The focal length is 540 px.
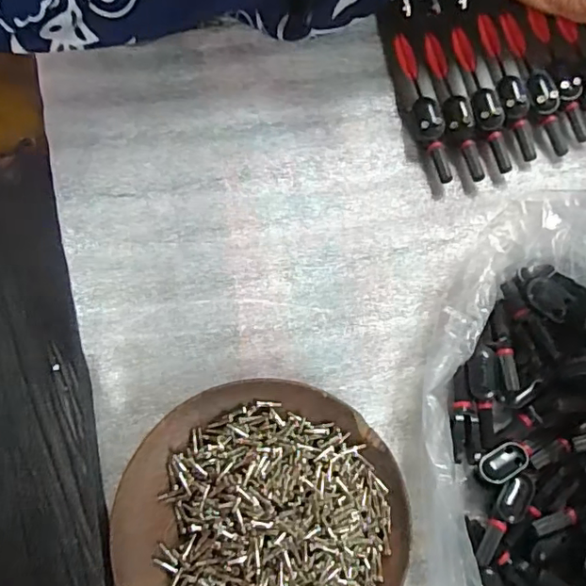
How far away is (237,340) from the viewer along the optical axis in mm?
242

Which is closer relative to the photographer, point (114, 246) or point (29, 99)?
point (114, 246)

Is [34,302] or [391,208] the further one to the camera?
[391,208]

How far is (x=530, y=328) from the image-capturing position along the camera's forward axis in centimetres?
23.0

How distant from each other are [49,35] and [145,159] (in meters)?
0.060

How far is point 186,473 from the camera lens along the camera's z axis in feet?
0.697

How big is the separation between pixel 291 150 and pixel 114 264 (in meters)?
0.101

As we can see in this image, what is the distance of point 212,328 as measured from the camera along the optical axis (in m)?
0.244

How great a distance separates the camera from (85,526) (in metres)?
0.210

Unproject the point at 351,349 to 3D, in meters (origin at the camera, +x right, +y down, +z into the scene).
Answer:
(0.026, 0.026, 0.238)

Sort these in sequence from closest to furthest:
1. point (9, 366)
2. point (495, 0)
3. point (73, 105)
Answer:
point (9, 366) < point (73, 105) < point (495, 0)

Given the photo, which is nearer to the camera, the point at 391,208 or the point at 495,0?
the point at 391,208

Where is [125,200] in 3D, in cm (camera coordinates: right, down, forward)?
(-7.7, -4.2, 25.6)

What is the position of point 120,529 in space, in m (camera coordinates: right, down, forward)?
(-0.067, 0.092, 0.202)

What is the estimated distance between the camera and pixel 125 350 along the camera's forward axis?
239 millimetres

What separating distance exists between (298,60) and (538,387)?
196 millimetres

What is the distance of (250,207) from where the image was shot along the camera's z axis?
263 mm

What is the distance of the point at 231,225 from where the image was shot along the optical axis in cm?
25.9

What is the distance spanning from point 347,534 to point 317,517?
0.55 inches

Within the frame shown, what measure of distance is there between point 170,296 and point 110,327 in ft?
0.096

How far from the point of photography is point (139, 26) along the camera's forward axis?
0.811 feet

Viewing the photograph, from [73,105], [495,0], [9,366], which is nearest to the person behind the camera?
[9,366]

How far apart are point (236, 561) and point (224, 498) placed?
2.3 cm
